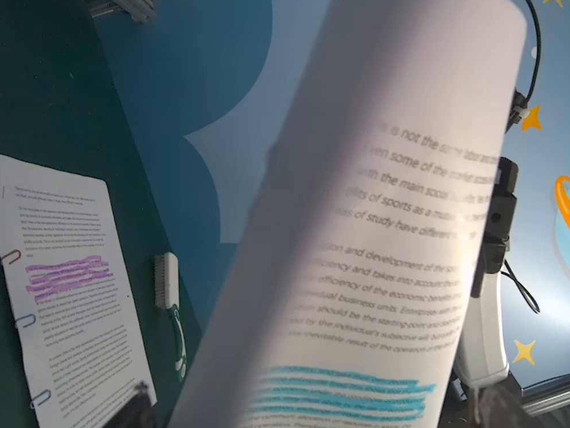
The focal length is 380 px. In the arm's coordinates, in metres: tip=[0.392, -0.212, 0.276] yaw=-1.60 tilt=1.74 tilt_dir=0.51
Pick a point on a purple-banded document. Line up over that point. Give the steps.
Purple-banded document: at (74, 298)
Going straight down, the gripper lands: left of the image
Offset right in the image ≈ -0.047 m, ignoring height (the point only appears right of the landing spot because of the viewpoint)
Offset up in the image ≈ 0.324 m
Image right, in the arm's axes = (cos(yaw), sin(yaw)) = (cos(-1.60), sin(-1.60)) = (-0.029, -1.000)
Image up, in the arm's axes = (-sin(yaw), cos(yaw)) = (1.000, -0.029)
Move = offset right × image right + offset up × image up = -0.047 × (-0.029, -1.000) + 0.324 × (1.000, -0.029) = (0.325, 0.038) m
New position = tip + move = (0.392, -0.212) + (0.325, 0.038) = (0.717, -0.174) m
Distance to move = √(0.325² + 0.038²) = 0.327 m
Lined up to begin with (within 0.02 m)? 0.327 ≥ 0.02, so no
